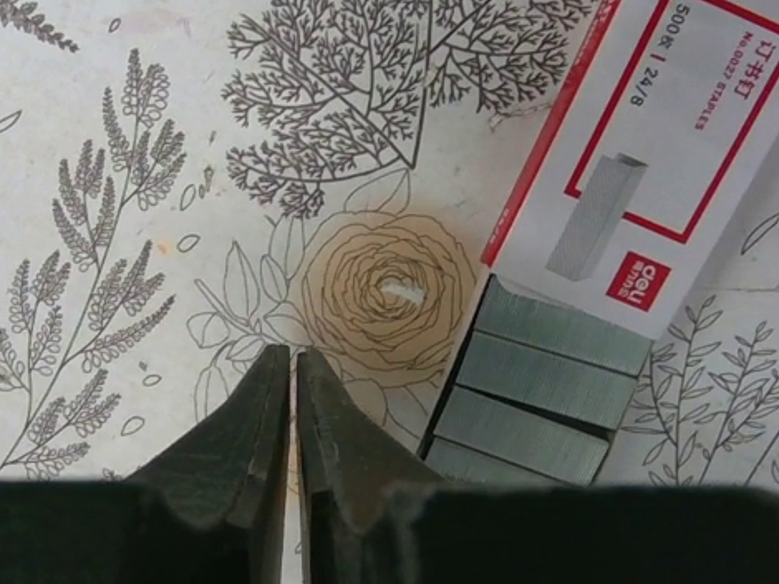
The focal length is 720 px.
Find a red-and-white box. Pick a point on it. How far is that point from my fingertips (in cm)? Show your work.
Where the fingertips would meet: at (291, 363), depth ≈ 14.9 cm
Red-and-white box: at (705, 43), depth ≈ 13.1 cm
Forward = object depth - fingertip depth = 13.1 - 14.9 = -1.8 cm
Right of the fingertips ≈ 7.6 cm
Down from the fingertips ≈ -6.1 cm
Total distance = √(forward² + right² + down²) = √((-1.8)² + 7.6² + (-6.1)²) = 9.9 cm
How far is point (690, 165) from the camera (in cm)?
13.6
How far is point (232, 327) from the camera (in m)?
0.165
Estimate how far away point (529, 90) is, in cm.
14.7
